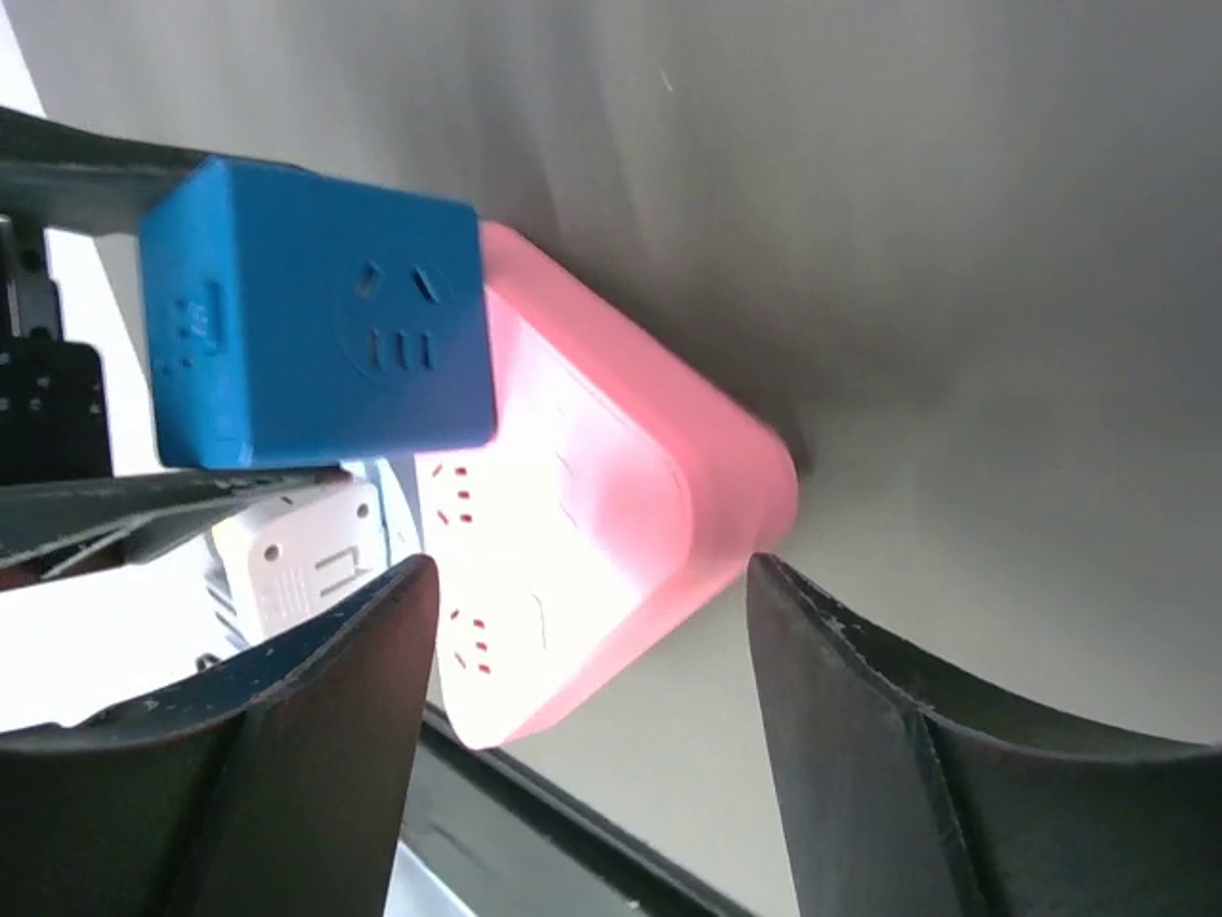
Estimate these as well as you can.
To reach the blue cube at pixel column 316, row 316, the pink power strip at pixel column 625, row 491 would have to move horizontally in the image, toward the left.
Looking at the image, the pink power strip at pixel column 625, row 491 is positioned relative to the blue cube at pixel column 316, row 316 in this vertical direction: down.
